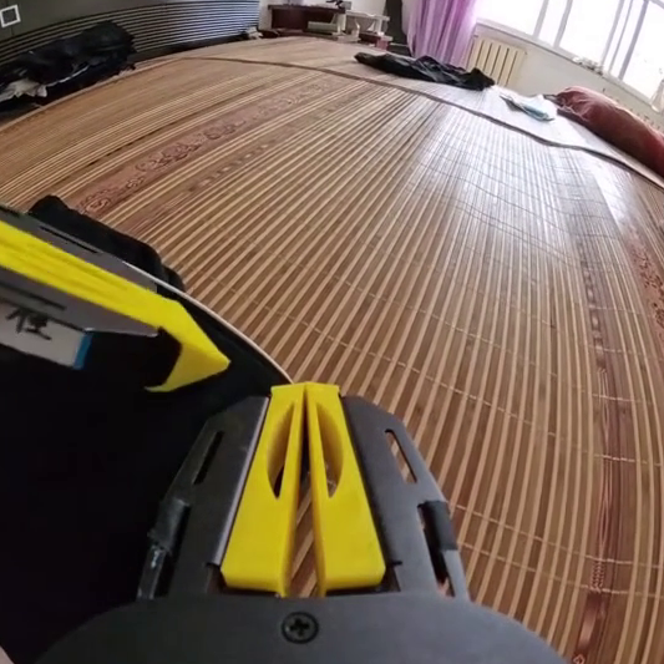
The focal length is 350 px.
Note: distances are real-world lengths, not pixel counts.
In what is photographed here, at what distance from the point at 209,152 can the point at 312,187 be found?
0.201m

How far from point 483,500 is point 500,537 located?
0.033m

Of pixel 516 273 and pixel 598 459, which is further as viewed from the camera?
pixel 516 273

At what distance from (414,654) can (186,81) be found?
1183 millimetres

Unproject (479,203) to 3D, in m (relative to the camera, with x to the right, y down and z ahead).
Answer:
(0.244, -0.212, 0.533)

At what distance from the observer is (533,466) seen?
26.3cm

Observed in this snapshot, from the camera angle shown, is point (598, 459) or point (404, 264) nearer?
point (598, 459)

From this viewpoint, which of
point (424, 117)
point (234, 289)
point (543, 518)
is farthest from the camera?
point (424, 117)

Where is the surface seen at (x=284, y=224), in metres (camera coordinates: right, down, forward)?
(-0.057, -0.133, 0.418)

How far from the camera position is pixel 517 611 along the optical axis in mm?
185

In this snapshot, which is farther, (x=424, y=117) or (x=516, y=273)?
(x=424, y=117)

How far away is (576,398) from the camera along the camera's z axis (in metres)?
0.319

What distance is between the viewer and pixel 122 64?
0.891 metres

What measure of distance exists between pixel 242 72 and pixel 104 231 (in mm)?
918

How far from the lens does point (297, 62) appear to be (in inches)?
41.63

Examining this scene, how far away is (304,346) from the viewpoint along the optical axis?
0.309 meters

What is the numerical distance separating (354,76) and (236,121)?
23.92 inches

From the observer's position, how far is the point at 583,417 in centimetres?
30.3

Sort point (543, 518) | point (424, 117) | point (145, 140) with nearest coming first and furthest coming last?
point (543, 518) → point (145, 140) → point (424, 117)

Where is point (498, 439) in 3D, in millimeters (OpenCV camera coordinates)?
(147, 91, 278)

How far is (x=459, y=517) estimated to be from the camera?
0.231 metres

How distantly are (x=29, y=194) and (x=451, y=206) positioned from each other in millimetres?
677

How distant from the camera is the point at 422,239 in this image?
0.442m
